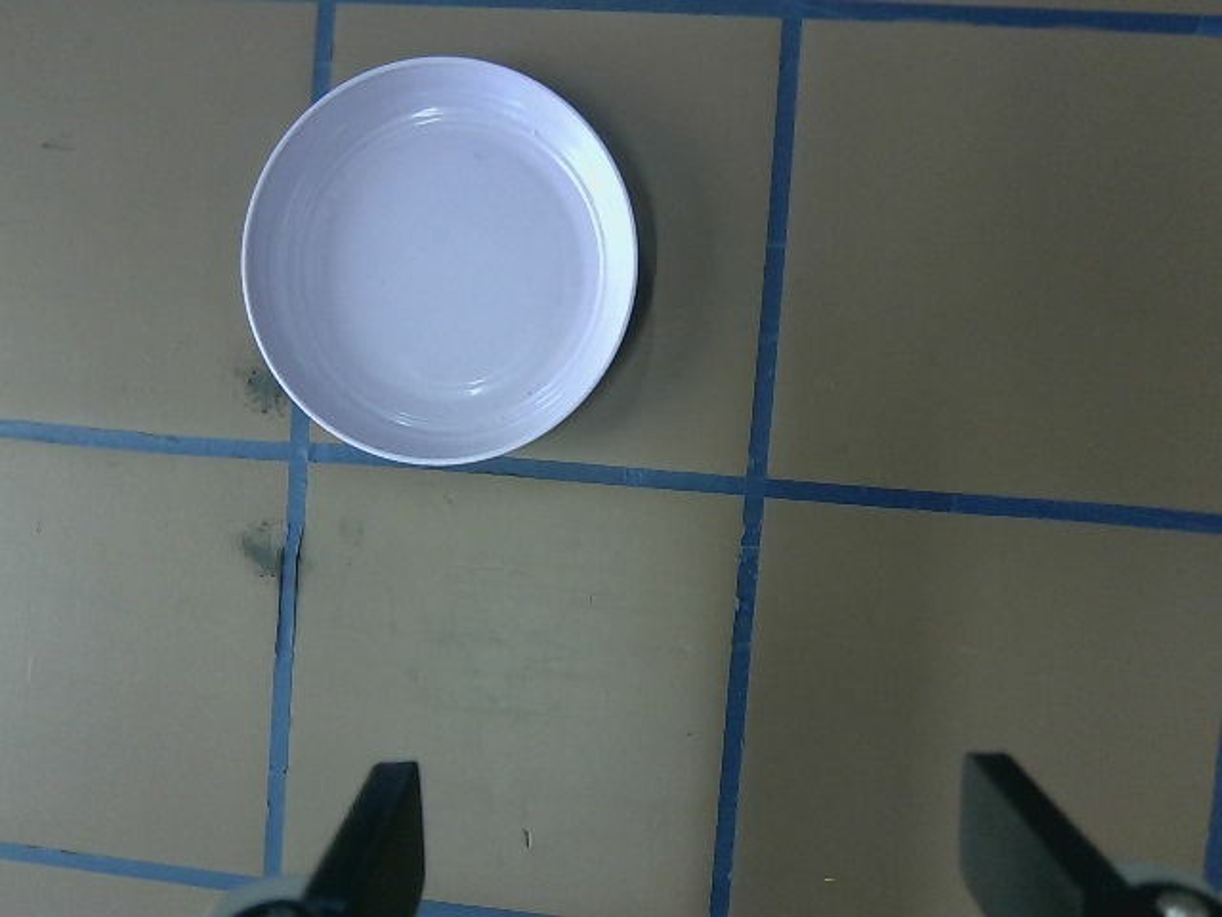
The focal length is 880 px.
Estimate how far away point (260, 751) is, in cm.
47.7
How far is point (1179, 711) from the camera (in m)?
0.432
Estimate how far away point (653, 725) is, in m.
0.456
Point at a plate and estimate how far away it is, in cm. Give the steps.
Position in the image: (440, 239)
Endpoints: (439, 58), (439, 463)
Size in the image = 463 - 58 = 405 px
Real size ≈ 19.8 cm
Depth = focal length * real size / size in the image = 880 * 19.8 / 405 = 43.0 cm
